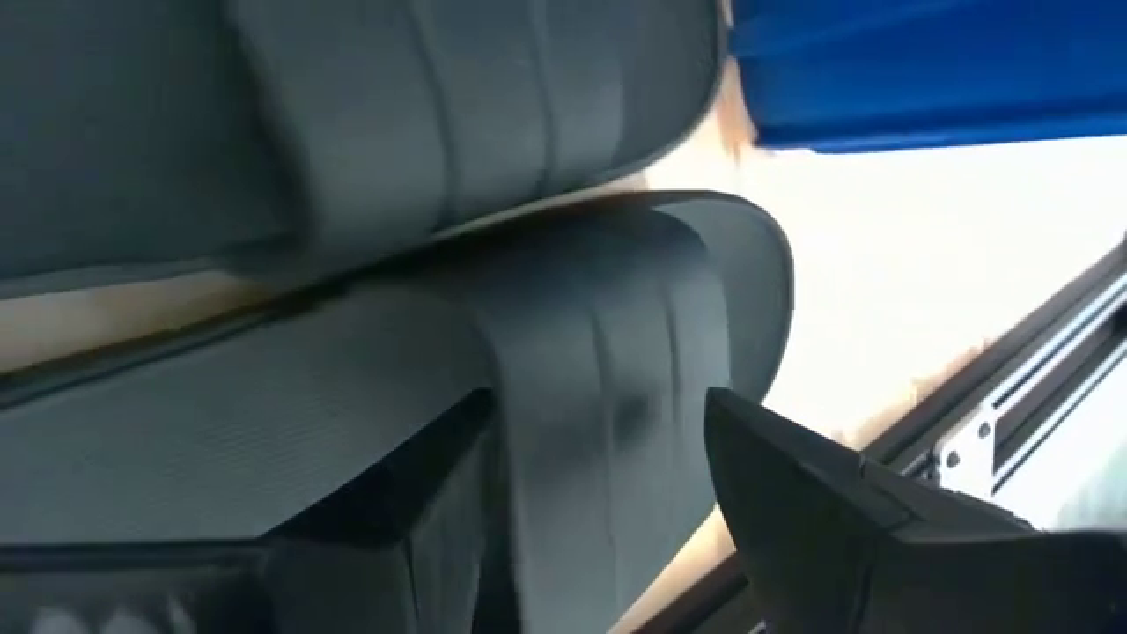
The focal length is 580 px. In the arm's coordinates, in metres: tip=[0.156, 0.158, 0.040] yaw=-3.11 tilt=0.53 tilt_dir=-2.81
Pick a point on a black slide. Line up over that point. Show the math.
Black slide: at (581, 388)
Going straight down, the gripper lands at: (599, 403)
Gap right in the picture ≈ -0.004 m
Gap up in the picture ≈ 0.004 m
Picture right, in the arm's axes = (cos(yaw), sin(yaw)) = (cos(-3.11), sin(-3.11)) = (-1.000, -0.032)
Picture up, in the arm's axes = (-sin(yaw), cos(yaw)) = (0.032, -1.000)
Move = gap right · picture right + gap up · picture up = -0.004 · (-1.000, -0.032) + 0.004 · (0.032, -1.000) = (0.004, -0.004) m
Goal = tip + move = (0.156, 0.158) + (0.004, -0.004) = (0.160, 0.154) m
Distance to move = √(0.004² + (-0.004)²) = 0.006 m
Lined up already (within 0.02 m)? 0.006 < 0.02, so yes
